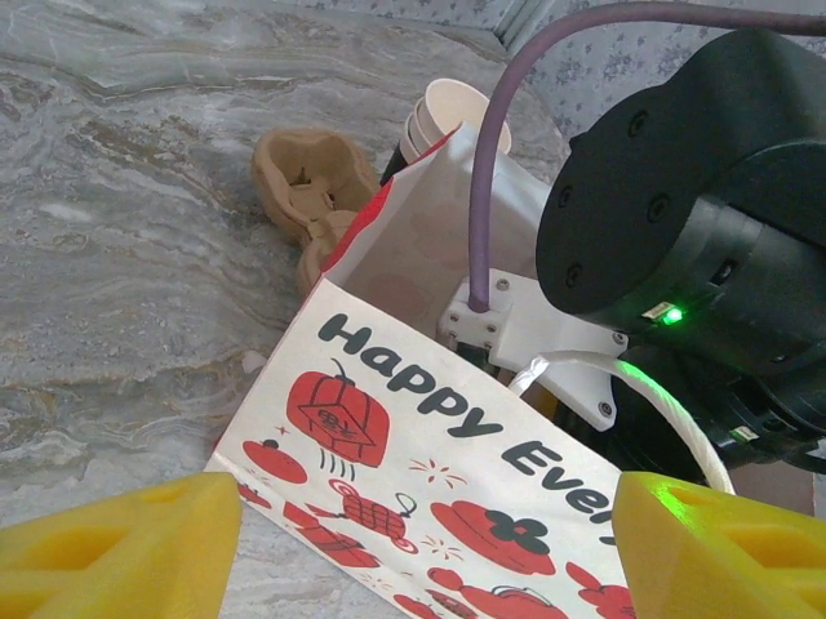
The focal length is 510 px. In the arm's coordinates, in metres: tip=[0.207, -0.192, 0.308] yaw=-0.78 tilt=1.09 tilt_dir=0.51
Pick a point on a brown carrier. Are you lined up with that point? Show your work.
Brown carrier: at (311, 181)
Where the gripper would land if lowered straight down: (209, 591)
Gap right in the image ~ 0.016 m
Gap up in the image ~ 0.339 m
Image right, in the arm's axes = (cos(yaw), sin(yaw)) = (cos(-0.78), sin(-0.78)) = (0.711, -0.703)
Image up, in the arm's axes = (-sin(yaw), cos(yaw)) = (0.703, 0.711)
Move = gap right * image right + gap up * image up = 0.016 * (0.711, -0.703) + 0.339 * (0.703, 0.711) = (0.250, 0.230) m
Target = tip + move = (0.207, -0.192) + (0.250, 0.230) = (0.457, 0.038) m
Distance to move = sqrt(0.250**2 + 0.230**2) = 0.340 m
Lined up (within 0.02 m)? 0.340 >= 0.02, so no
